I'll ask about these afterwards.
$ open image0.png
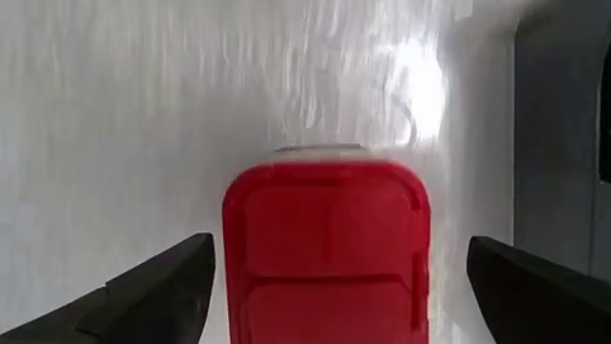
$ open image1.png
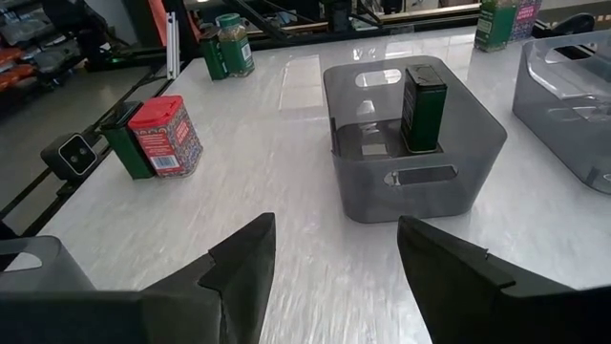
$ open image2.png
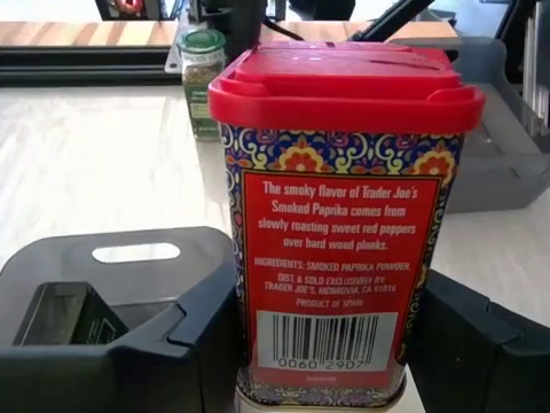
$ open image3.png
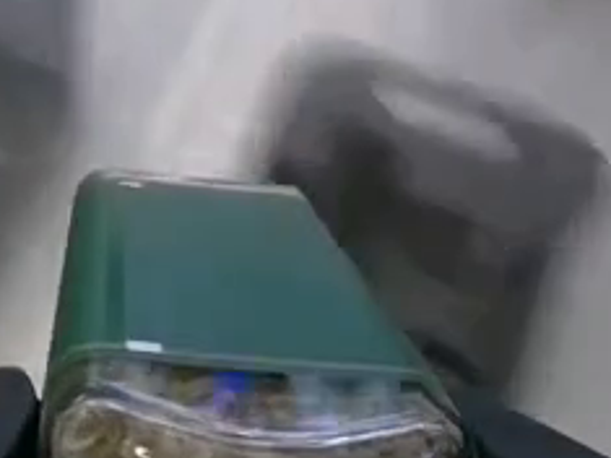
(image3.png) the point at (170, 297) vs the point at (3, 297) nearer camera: point at (170, 297)
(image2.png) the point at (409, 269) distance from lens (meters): 0.07
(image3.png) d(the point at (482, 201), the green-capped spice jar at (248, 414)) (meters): 0.38
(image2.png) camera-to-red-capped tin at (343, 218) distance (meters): 0.06
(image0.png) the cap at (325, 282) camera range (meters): 0.08
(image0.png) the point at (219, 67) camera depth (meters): 0.17
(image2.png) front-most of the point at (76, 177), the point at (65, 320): point at (65, 320)
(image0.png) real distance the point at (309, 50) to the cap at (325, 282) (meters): 0.11
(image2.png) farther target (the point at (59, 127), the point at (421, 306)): point at (59, 127)
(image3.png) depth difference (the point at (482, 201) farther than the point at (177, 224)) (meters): 0.33
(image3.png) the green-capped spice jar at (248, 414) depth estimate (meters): 0.08
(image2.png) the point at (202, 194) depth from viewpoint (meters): 0.38
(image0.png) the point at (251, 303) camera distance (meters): 0.08
